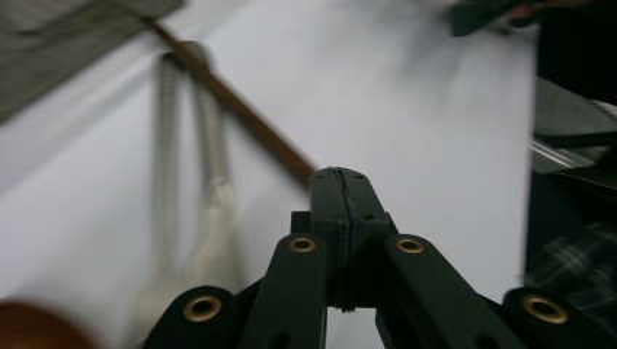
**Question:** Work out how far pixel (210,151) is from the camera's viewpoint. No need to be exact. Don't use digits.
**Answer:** sixteen centimetres

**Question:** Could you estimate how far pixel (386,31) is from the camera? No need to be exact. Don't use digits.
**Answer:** twenty-six centimetres

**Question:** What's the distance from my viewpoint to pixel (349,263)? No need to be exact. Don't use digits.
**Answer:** eight centimetres

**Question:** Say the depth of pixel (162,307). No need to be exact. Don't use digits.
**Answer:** twelve centimetres

